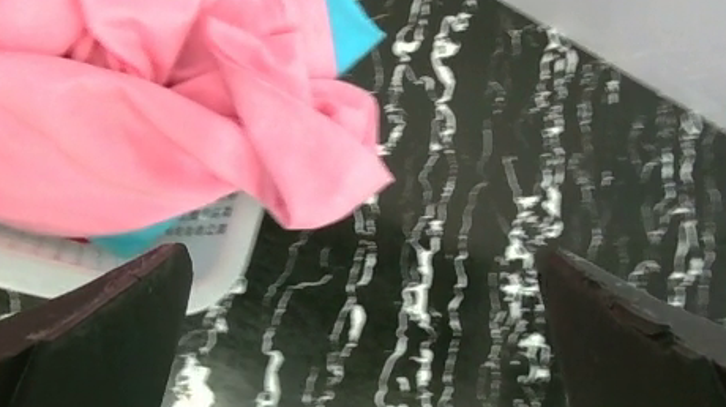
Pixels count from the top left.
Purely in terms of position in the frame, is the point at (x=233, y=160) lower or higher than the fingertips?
higher
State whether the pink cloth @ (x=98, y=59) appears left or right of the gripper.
left
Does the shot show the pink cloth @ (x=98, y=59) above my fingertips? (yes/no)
yes
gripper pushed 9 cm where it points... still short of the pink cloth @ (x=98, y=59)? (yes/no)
yes
